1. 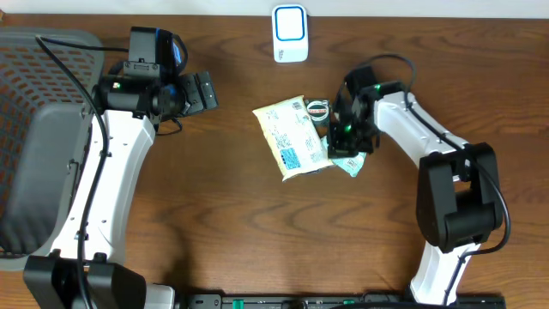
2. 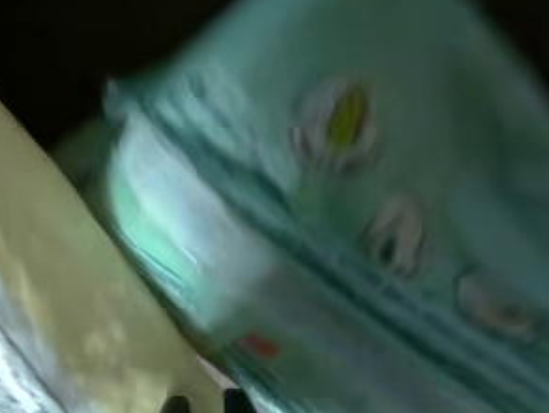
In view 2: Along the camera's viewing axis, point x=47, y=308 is 9cm out.
